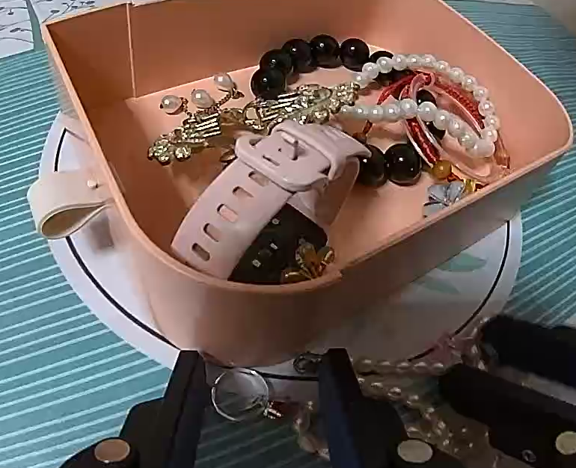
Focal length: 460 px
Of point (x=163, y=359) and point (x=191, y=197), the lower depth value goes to point (x=163, y=359).
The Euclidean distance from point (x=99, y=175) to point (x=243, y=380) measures 7.0 cm.
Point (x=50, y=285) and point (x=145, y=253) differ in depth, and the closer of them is point (x=145, y=253).
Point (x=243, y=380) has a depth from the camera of 12.8 cm.
